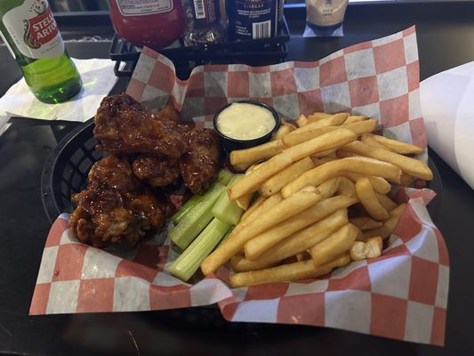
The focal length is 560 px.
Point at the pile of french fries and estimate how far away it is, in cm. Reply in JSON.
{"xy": [315, 199], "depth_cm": 33.2}
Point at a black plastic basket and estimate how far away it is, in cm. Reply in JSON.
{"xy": [84, 155], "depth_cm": 44.2}
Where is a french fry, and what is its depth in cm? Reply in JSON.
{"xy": [286, 272], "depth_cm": 34.0}
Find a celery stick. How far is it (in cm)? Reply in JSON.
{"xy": [196, 218], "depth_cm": 39.6}
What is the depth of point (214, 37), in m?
0.497
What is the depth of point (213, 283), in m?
0.326
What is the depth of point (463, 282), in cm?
35.7
